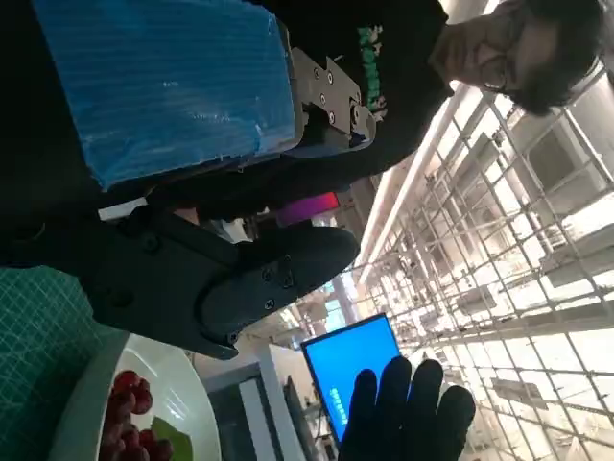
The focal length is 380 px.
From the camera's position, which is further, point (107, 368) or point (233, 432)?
point (233, 432)

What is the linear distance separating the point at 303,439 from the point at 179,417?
110.4cm

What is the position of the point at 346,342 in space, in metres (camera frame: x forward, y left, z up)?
(1.509, -0.165, -0.439)

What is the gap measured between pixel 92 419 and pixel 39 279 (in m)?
0.14

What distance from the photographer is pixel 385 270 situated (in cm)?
581.3

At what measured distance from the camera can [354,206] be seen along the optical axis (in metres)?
5.63

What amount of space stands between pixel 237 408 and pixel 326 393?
340 millimetres

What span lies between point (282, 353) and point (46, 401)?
137.4 cm

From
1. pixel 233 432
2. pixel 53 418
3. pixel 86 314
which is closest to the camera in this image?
pixel 53 418

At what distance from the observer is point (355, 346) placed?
151.0 centimetres

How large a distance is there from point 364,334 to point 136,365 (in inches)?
48.76

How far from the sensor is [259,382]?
1.36m

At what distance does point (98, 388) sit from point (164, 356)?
15.1cm

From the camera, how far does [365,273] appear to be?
5788 mm

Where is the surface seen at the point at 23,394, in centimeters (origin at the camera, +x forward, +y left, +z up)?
(26.3, 19.9, -11.4)

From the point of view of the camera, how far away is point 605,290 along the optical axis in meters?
3.17

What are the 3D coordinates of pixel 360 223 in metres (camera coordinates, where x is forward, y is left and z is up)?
(5.660, -0.817, 0.143)

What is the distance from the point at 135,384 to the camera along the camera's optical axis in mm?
292

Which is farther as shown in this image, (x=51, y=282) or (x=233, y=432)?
(x=233, y=432)

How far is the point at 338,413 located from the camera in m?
1.43

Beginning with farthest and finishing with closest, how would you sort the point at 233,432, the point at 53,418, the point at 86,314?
1. the point at 233,432
2. the point at 86,314
3. the point at 53,418

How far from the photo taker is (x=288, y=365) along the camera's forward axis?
1613 mm
